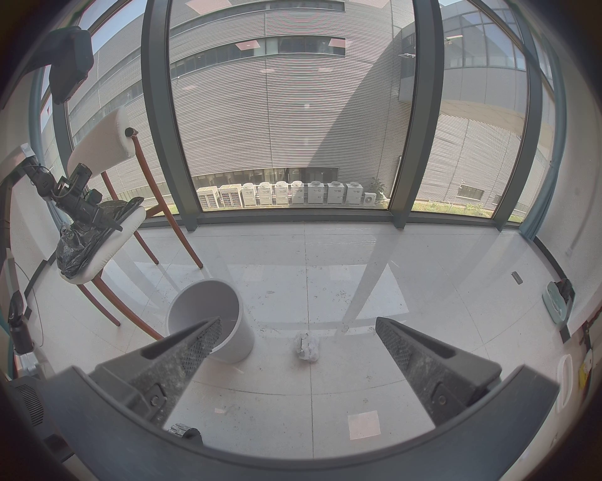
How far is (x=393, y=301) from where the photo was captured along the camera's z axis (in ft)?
2.090

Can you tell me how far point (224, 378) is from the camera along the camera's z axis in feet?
1.334

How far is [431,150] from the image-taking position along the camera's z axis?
32.14 inches

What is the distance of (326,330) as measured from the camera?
560 millimetres

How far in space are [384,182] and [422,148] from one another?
0.348 m

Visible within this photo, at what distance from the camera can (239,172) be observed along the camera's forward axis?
946 millimetres

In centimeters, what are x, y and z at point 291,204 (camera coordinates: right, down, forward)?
(-6.4, -26.2, 110.8)

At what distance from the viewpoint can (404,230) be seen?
1033 mm

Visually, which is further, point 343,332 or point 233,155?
point 233,155

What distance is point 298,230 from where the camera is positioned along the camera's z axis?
103.3cm

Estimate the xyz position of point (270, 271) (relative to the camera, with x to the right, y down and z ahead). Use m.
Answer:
(-0.149, 0.144, 0.784)

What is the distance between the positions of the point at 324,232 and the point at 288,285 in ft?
1.478

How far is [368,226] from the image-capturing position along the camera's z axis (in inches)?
42.31

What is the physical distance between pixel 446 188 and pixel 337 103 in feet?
3.421

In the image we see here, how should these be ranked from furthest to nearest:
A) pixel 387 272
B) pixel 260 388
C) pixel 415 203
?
pixel 415 203 → pixel 387 272 → pixel 260 388

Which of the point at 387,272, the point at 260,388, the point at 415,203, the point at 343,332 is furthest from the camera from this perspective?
the point at 415,203

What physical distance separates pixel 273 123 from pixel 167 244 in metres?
1.005

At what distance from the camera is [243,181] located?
99.0 cm

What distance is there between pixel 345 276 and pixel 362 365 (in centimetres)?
41.1

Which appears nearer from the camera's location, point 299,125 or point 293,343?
point 293,343

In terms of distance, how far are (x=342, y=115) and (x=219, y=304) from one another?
1076 millimetres

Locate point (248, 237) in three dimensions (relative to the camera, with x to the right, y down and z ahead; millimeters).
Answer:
(-321, -28, 973)

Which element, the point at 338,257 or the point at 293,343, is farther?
the point at 338,257
